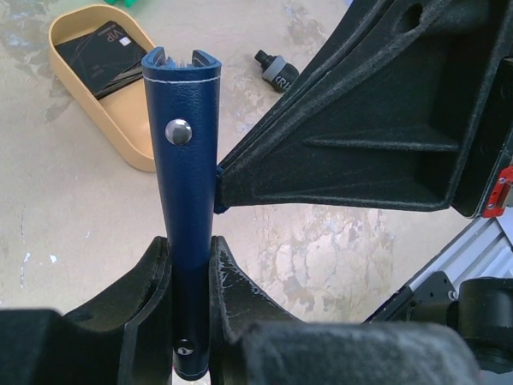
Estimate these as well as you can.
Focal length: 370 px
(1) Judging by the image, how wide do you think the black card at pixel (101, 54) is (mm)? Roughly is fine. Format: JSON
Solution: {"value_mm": 56}
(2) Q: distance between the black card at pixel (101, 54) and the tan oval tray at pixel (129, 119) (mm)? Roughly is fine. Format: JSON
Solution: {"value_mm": 74}
